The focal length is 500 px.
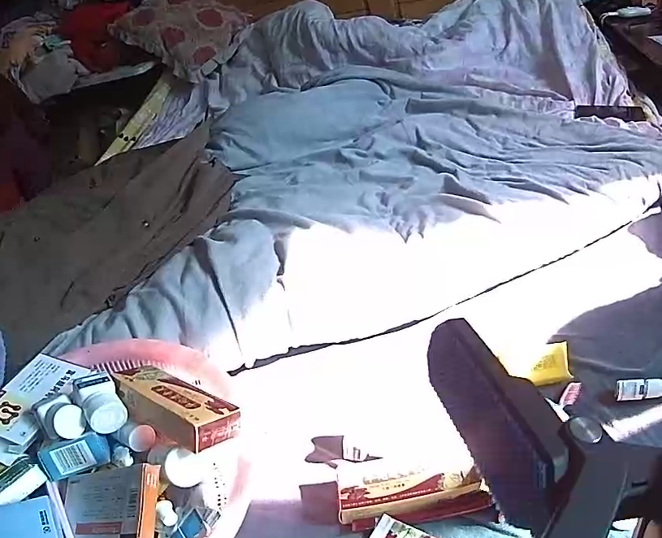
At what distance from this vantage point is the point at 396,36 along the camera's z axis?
1.211 m

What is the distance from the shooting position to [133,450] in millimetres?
412

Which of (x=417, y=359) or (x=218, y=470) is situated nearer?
(x=218, y=470)

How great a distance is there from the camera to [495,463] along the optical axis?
3.54 inches

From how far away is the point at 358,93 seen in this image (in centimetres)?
107.9

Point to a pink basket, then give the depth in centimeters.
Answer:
(220,525), 35.2 centimeters

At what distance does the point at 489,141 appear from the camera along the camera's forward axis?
90.7 cm

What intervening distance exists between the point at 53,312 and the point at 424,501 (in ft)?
1.753

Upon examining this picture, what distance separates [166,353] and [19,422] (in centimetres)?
18.5

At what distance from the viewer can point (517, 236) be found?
0.702m

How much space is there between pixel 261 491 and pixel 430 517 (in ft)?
0.584

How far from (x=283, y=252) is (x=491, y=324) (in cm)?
29.3

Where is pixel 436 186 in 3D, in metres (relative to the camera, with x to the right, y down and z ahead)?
(0.177, -0.129, 0.810)

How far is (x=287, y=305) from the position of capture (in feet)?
2.081

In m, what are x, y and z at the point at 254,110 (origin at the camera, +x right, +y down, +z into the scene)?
(-0.157, -0.335, 1.014)

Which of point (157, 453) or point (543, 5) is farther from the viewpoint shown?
point (543, 5)

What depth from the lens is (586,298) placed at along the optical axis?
2.043 ft

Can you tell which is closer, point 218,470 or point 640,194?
point 218,470
